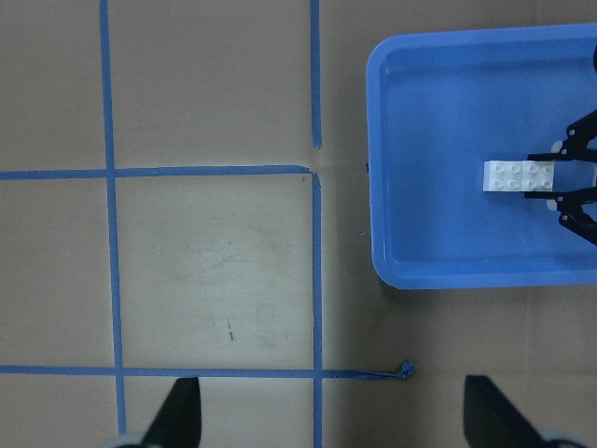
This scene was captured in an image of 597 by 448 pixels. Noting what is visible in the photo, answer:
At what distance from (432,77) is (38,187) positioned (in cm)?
47.0

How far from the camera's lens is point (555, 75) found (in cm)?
46.2

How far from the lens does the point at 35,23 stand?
49.7 cm

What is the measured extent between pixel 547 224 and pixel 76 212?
1.762 ft

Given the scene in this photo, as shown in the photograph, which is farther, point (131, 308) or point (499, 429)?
point (131, 308)

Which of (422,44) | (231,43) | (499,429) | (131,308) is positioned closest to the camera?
(499,429)

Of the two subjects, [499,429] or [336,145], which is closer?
[499,429]

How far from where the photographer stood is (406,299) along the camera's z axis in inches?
19.46

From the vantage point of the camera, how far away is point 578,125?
41.1 centimetres

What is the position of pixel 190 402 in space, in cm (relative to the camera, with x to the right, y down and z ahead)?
(-3.3, 5.4, 13.1)

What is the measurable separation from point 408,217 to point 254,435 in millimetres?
317

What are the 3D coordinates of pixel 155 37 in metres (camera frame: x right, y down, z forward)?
(-0.165, -0.213, 0.489)

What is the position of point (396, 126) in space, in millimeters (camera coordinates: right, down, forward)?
(106, -110, 478)

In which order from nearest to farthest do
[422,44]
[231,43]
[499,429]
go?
[499,429] < [422,44] < [231,43]

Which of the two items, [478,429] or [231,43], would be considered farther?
[231,43]

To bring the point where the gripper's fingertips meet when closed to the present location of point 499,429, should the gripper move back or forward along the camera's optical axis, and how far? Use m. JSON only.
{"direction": "back", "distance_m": 0.040}

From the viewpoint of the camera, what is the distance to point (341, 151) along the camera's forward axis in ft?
1.595

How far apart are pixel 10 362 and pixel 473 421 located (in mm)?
581

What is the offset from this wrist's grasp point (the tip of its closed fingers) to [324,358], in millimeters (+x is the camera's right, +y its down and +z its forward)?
(15, 98, 346)

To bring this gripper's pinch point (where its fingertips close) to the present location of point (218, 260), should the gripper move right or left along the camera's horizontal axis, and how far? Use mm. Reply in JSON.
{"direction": "left", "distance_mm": 108}

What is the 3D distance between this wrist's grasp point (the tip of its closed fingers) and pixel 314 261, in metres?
0.338

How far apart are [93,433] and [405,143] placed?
51.2cm

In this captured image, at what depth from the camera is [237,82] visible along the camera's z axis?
1.600ft

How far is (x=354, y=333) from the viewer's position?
50.2 centimetres

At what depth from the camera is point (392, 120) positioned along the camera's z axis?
1.567 ft

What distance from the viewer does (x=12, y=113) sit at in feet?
1.662

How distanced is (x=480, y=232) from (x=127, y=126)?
41.9 cm
